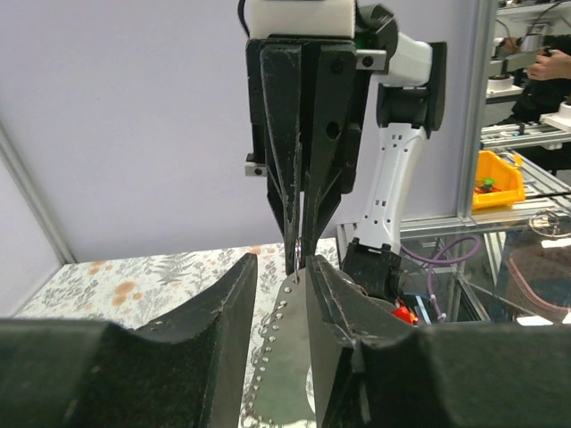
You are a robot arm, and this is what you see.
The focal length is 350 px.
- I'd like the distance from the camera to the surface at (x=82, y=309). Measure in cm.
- 72.3 centimeters
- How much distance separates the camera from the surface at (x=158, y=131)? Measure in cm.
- 77.0 centimeters
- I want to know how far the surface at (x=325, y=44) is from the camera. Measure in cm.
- 18.2 centimeters
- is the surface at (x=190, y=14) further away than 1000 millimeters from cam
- no
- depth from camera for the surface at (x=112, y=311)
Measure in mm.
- 705 millimeters
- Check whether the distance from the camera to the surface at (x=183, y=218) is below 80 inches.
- yes
